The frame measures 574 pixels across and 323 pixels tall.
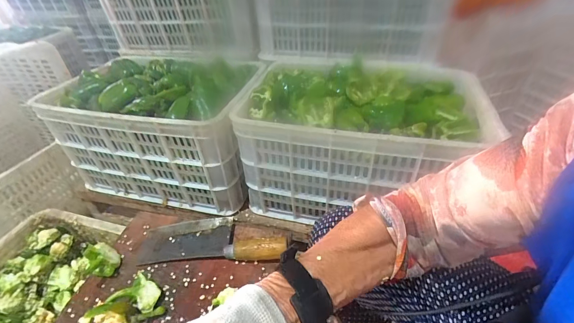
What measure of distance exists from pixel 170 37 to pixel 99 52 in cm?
145.0

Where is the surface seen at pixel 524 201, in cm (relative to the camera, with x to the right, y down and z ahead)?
(17.2, 2.9, 20.5)

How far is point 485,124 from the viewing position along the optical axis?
0.57 meters

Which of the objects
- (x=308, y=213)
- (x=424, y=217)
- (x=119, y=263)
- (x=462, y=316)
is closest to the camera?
(x=424, y=217)

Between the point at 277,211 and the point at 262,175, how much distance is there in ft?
0.40

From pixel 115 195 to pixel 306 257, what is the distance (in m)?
0.81

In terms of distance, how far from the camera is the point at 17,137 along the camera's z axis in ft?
3.52

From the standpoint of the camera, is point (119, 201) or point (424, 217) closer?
point (424, 217)

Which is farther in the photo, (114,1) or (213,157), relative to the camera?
(114,1)

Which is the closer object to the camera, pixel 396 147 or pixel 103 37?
pixel 396 147

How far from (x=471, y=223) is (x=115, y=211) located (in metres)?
1.01

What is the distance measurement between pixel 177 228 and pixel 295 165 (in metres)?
0.26

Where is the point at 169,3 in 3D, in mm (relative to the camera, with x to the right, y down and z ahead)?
(-383, -516, 926)

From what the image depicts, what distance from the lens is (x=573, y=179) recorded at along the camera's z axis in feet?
0.60

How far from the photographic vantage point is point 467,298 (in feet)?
1.06

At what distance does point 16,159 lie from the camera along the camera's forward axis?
3.481 ft

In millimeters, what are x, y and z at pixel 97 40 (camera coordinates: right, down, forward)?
(-1311, -837, 1962)

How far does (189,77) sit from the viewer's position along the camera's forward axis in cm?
87.7

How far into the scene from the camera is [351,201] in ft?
2.09

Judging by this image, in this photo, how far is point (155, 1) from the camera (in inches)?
36.43

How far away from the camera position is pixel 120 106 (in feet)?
2.20

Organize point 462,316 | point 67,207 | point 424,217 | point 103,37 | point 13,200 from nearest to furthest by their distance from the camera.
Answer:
point 424,217 < point 462,316 < point 13,200 < point 67,207 < point 103,37

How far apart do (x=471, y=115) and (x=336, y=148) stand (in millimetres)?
327
